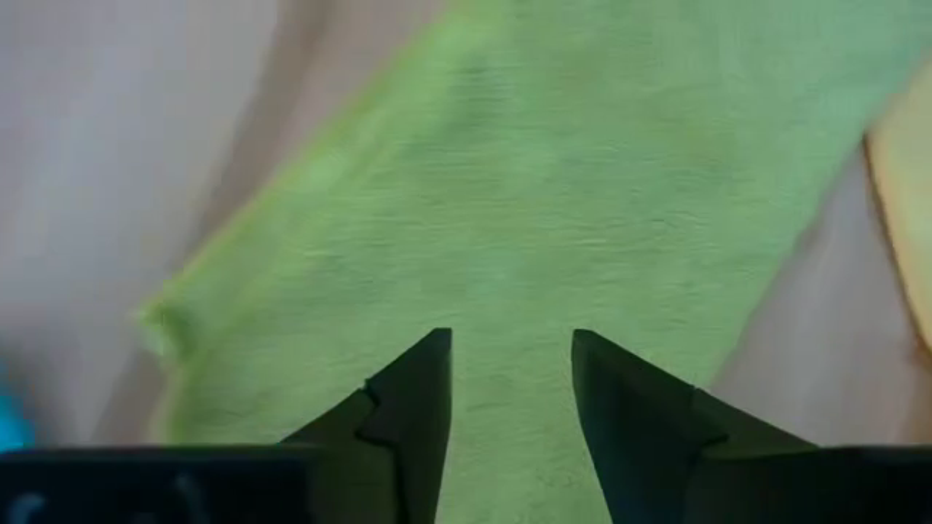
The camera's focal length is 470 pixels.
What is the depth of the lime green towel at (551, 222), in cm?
16.6
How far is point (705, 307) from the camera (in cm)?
17.2
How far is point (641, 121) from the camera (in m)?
0.172
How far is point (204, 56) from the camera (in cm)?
14.3
